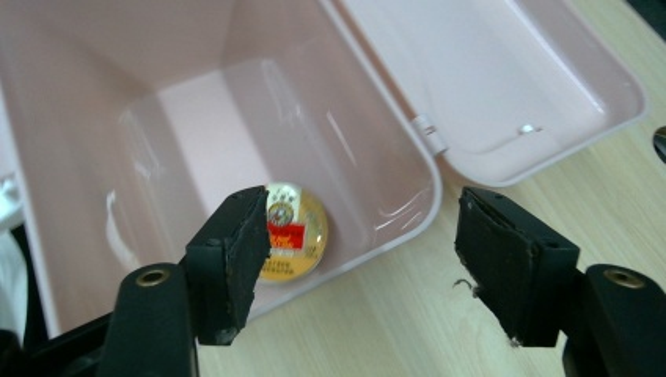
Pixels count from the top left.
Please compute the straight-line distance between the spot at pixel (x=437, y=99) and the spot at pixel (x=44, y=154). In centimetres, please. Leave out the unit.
20.9
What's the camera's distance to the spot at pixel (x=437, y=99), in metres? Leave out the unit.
0.205
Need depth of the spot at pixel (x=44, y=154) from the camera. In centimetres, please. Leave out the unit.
16.2
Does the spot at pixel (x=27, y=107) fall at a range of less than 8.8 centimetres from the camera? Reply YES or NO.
NO
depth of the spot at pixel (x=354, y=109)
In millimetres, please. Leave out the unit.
191
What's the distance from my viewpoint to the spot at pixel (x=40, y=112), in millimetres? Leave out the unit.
176
